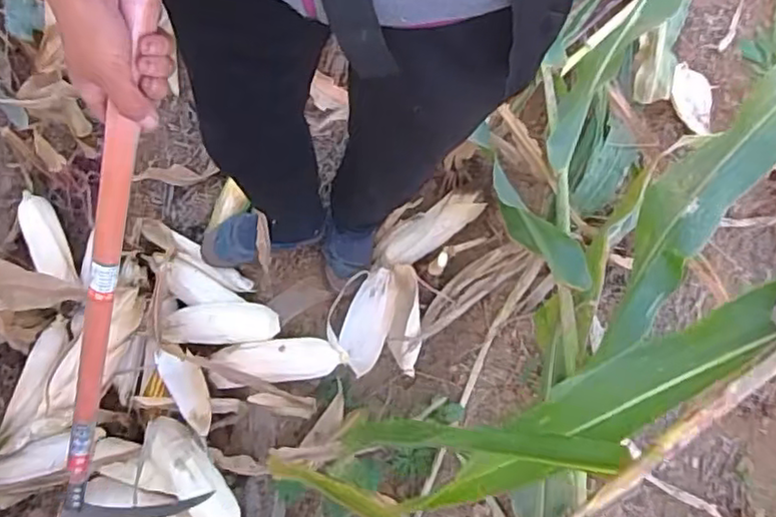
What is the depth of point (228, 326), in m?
1.079
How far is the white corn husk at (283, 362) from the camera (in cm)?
108.3
